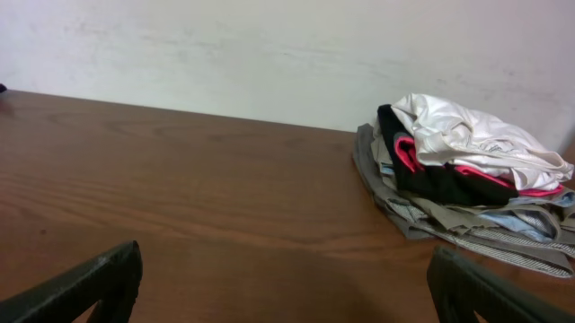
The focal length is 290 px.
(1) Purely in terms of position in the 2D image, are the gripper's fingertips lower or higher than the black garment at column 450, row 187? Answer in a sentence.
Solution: The gripper's fingertips are lower in the 2D image.
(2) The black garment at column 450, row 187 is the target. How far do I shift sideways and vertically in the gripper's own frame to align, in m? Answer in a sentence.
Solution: It's 0.191 m right and 0.098 m down.
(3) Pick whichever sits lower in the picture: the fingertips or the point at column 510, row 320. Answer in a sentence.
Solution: The point at column 510, row 320 is lower in the picture.
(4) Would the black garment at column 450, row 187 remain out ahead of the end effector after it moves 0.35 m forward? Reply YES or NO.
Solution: NO.
